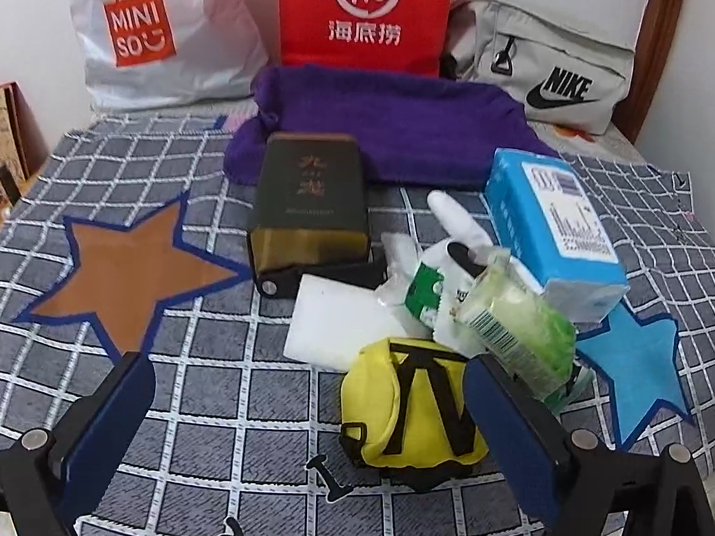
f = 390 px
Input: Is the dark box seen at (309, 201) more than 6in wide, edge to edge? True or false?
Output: false
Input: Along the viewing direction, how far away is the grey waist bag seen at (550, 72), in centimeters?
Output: That's 45.0cm.
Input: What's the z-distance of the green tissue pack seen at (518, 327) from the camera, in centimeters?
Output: Its depth is about 18.0cm.
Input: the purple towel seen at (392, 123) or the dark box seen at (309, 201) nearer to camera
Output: The dark box, it seems.
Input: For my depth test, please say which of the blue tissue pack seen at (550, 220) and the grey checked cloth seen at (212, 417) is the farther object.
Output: The farther one is the blue tissue pack.
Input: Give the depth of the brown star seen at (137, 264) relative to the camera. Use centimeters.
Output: Roughly 29.5cm.
